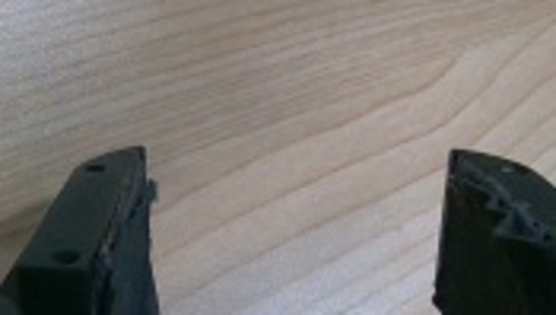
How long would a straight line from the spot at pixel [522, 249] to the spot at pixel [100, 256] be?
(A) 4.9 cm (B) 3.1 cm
(A)
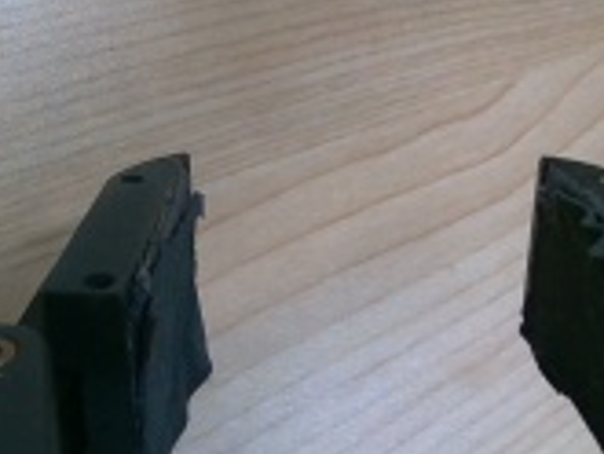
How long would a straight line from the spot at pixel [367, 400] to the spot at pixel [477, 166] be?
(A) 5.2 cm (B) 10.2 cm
(A)
